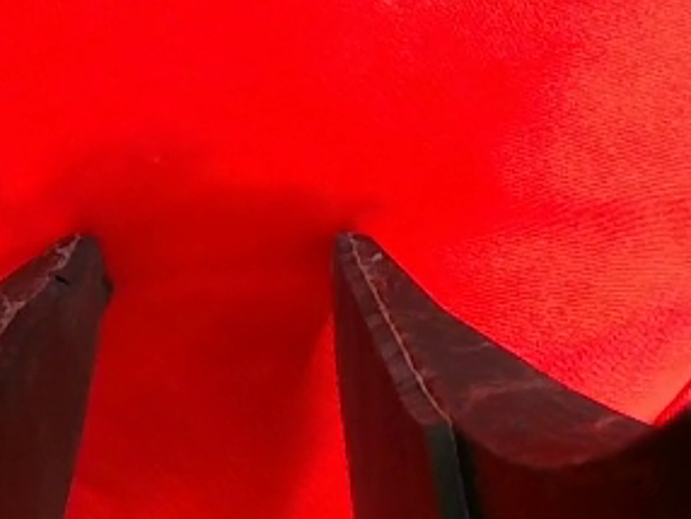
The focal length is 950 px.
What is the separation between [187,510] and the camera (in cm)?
18.0

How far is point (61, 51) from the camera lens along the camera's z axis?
0.130 metres

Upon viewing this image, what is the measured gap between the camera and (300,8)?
136 mm

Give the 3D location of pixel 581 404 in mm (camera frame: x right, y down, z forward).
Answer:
(20, 12, 87)

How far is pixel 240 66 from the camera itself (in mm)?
138

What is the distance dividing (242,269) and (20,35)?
2.06 inches

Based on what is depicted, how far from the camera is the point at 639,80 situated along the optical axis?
0.157 metres

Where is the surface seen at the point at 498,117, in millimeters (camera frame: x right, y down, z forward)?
(24, -23, 154)

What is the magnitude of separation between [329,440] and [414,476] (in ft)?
0.328

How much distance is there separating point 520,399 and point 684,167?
0.097 metres

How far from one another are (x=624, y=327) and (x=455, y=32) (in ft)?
0.230

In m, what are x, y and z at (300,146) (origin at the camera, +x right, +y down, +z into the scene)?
(-0.007, -0.018, 0.147)

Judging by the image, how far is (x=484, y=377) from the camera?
0.091 m

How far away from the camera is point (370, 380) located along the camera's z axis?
4.29 inches

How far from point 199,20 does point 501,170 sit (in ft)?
0.186

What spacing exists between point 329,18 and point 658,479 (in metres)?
0.106

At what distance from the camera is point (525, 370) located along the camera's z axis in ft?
0.313

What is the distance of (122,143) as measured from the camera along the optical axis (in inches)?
5.50
